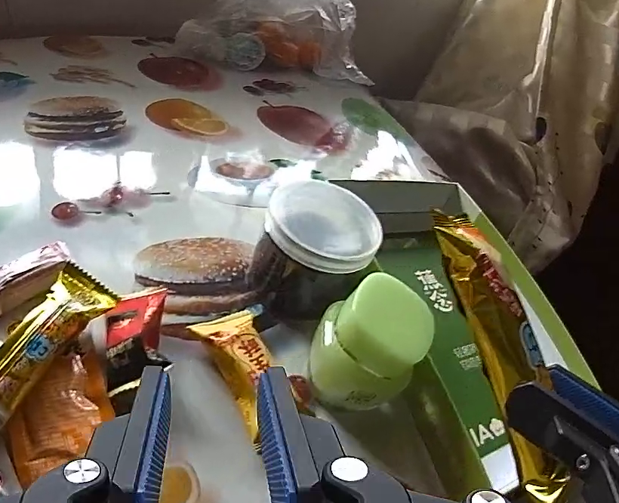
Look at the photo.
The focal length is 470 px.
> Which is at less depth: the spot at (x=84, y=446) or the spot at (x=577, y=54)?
spot at (x=84, y=446)
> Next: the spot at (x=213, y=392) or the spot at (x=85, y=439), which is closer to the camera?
spot at (x=85, y=439)
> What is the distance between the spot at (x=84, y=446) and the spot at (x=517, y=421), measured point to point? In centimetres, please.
18.2
